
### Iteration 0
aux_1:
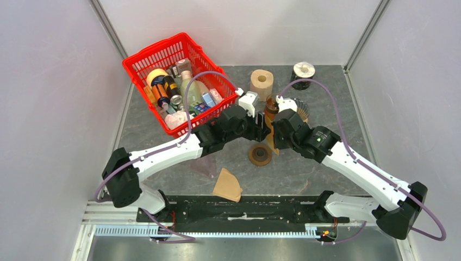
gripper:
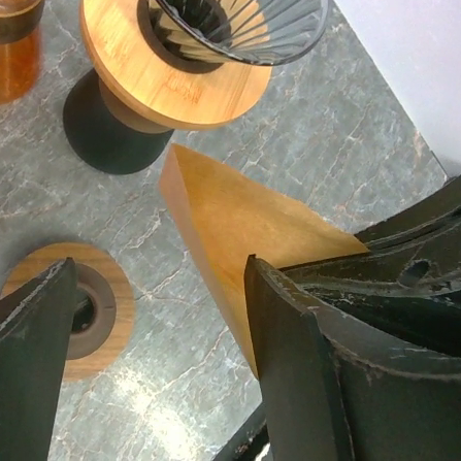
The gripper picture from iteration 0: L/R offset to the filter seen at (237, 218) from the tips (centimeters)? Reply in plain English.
That's 2.6 centimetres to the right.

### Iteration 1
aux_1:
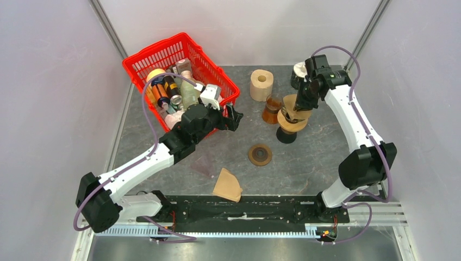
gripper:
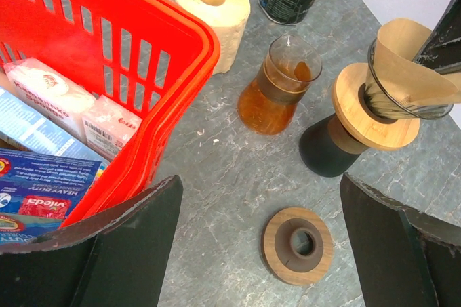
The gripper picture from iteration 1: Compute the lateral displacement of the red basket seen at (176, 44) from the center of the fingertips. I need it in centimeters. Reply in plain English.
5.7 centimetres to the left, more or less.
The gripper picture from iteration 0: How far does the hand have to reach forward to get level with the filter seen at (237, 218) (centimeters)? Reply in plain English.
Approx. 1.3 centimetres.
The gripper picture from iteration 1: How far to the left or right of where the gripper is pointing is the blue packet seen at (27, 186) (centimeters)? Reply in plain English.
17.6 centimetres to the left.
